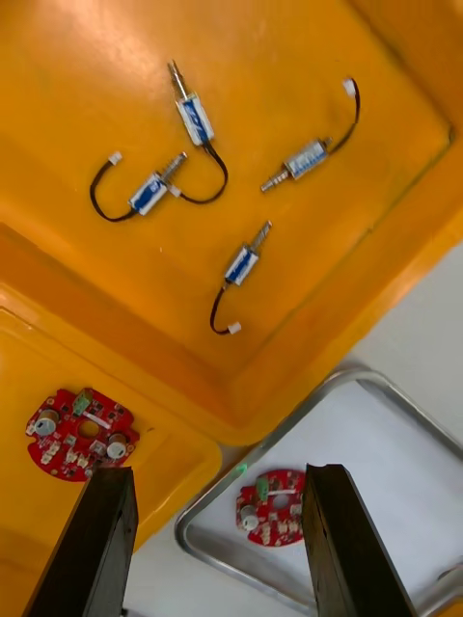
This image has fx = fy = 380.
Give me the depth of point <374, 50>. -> ~10.2in
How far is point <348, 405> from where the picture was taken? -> ~14.1in
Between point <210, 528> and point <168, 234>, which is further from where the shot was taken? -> point <210, 528>
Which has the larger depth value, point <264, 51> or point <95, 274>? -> point <95, 274>
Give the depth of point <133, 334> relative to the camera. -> ~11.3in
